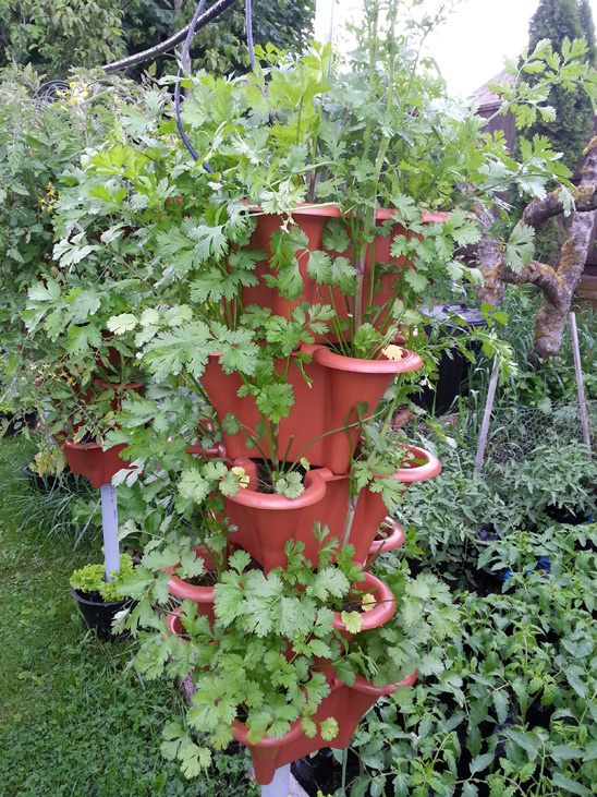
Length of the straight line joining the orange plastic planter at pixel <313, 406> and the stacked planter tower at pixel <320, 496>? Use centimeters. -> 13.4 centimeters.
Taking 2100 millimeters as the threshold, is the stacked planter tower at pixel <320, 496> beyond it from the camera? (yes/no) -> No.
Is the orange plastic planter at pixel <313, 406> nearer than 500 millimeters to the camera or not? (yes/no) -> No.
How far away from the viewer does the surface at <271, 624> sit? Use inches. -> 39.7 inches.
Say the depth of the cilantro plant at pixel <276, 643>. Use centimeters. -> 108.3 centimeters.
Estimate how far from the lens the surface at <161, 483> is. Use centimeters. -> 127.5 centimeters.
